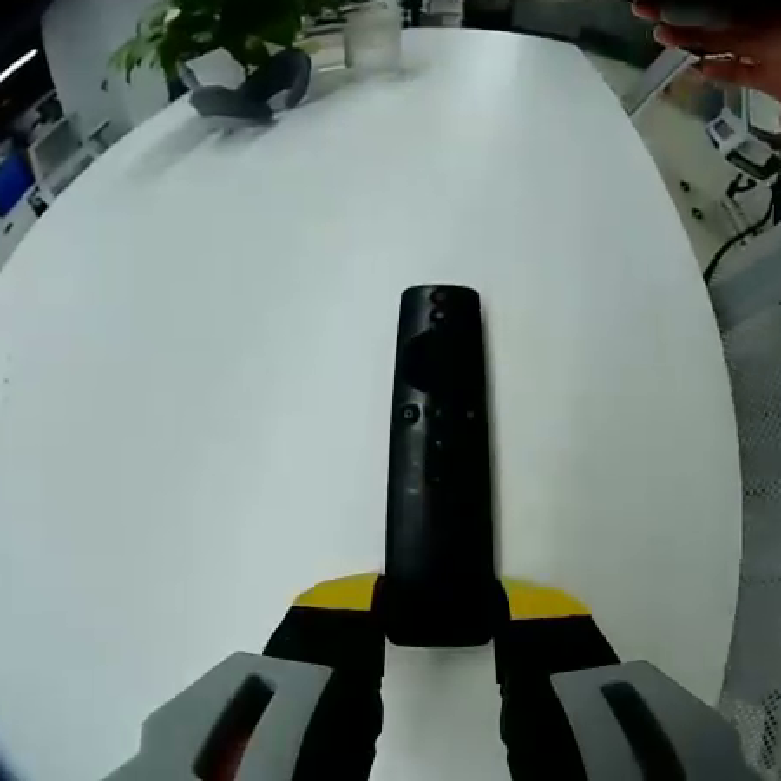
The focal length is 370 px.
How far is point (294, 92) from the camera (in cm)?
32.4
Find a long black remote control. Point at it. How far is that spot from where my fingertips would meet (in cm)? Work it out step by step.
Where the fingertips would meet: at (436, 532), depth ~ 12.4 cm
Long black remote control: at (438, 590), depth ~ 10.5 cm
Ahead = object depth - fingertip depth = 10.5 - 12.4 = -1.9 cm
Right of the fingertips ~ 0.1 cm
Down from the fingertips ~ 1.3 cm
Total distance = sqrt(ahead**2 + right**2 + down**2) = sqrt((-1.9)**2 + 0.1**2 + 1.3**2) = 2.3 cm
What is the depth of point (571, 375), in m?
0.17
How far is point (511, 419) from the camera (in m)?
0.16
